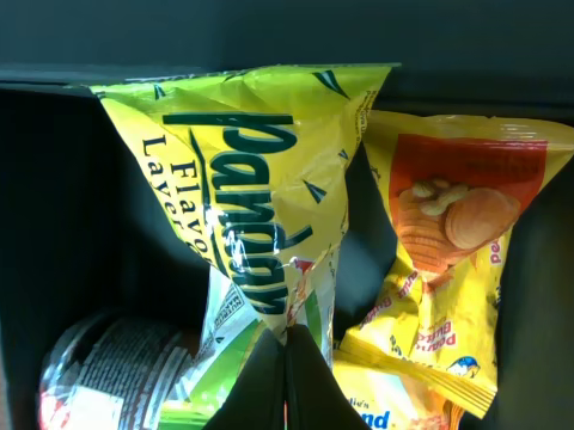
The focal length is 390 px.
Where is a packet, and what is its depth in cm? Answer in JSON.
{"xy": [242, 139], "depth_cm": 6.6}
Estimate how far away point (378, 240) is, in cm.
17.9
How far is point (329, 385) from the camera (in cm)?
6.5
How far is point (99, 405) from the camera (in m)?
0.158
